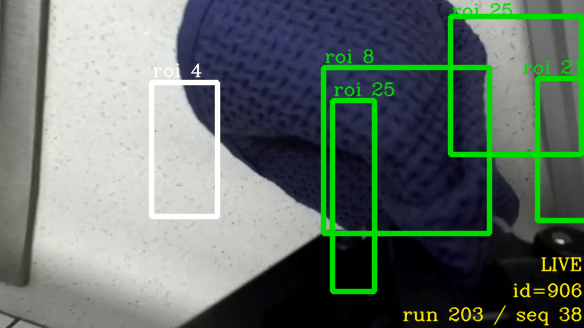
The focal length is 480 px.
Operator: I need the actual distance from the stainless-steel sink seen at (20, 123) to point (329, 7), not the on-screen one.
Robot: 0.32 metres
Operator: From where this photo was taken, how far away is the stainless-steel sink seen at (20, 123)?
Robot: 0.36 metres
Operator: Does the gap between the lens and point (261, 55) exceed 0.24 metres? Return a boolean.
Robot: False
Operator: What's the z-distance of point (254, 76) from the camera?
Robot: 0.12 metres
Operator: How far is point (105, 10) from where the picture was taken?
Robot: 0.31 metres
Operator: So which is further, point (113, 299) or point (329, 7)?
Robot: Point (113, 299)
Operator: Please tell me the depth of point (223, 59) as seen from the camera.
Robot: 0.12 metres
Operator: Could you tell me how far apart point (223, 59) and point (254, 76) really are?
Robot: 0.01 metres
